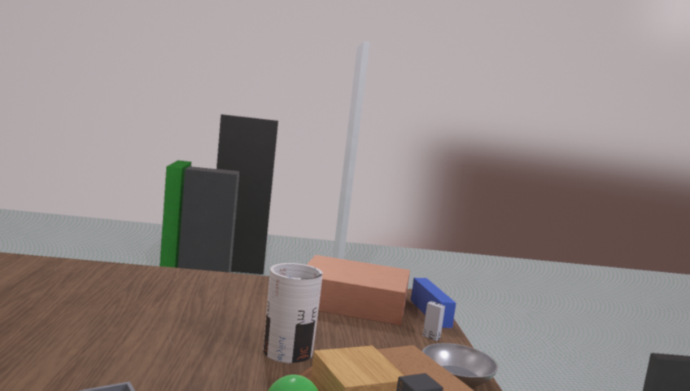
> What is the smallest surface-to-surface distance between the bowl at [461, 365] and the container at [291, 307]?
14.0 cm
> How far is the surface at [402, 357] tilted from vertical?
90°
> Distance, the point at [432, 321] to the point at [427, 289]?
10.6 cm
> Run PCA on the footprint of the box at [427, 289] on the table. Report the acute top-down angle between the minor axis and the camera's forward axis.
76°
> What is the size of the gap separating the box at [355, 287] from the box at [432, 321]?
4.4 cm
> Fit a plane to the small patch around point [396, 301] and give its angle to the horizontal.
90°
